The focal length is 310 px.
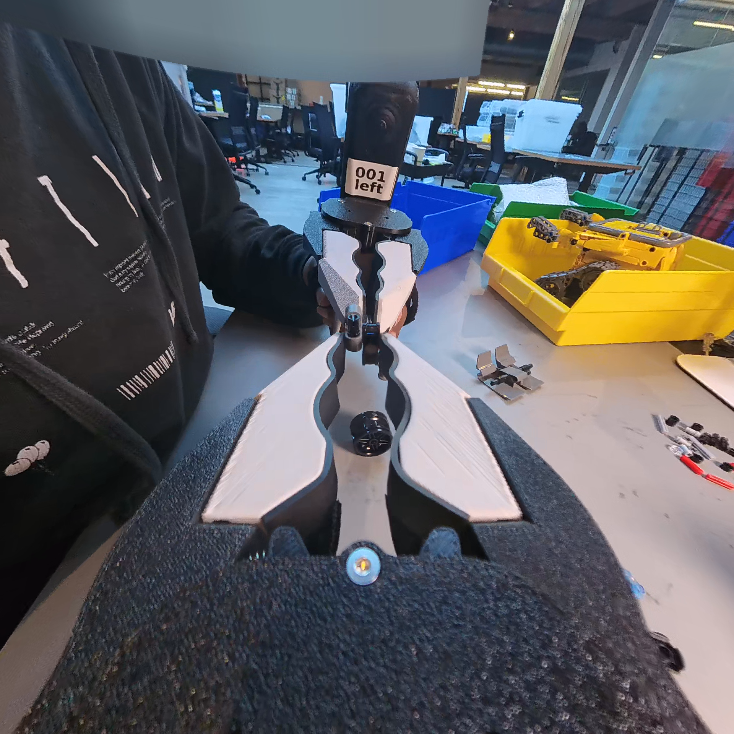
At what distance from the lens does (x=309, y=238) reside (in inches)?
8.07

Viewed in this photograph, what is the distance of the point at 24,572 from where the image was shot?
6.01 inches

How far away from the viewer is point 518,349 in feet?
1.221

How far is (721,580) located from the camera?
0.615 ft

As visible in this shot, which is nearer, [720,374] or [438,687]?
[438,687]

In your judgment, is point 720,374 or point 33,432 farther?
point 720,374

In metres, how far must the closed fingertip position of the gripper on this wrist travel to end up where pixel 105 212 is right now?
0.170

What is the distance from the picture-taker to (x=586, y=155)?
4673 mm

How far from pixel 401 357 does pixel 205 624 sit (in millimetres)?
89

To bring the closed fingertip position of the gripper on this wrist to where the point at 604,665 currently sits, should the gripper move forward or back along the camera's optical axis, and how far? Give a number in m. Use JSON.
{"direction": "back", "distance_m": 0.111}

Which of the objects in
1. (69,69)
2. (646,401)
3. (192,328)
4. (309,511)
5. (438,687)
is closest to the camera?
(438,687)

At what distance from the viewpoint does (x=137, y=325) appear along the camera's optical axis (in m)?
0.188

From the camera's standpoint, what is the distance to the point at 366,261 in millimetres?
244

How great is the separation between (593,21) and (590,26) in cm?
6.2

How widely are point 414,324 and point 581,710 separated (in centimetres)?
38.0

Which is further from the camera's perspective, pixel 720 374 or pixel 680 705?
pixel 720 374

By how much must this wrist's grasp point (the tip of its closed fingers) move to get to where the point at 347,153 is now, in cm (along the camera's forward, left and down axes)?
(7.4, 1.5, -14.3)

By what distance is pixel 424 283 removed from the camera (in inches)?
20.06

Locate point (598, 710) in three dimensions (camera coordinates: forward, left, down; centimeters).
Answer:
(3.8, -2.9, 4.2)

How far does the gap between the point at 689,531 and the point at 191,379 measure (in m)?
0.386

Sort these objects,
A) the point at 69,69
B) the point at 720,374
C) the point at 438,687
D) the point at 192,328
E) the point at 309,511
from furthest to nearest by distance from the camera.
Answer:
the point at 720,374 → the point at 192,328 → the point at 69,69 → the point at 309,511 → the point at 438,687

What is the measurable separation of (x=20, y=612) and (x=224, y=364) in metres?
0.205

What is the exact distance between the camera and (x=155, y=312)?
0.202m

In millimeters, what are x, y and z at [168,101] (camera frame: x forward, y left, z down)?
(269, 174, -232)

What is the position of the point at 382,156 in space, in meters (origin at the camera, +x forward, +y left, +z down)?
(0.226, -0.011, -0.154)

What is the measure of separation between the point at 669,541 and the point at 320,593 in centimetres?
27.1

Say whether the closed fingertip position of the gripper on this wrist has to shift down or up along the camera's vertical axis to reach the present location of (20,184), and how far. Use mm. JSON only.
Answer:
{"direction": "up", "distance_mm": 68}
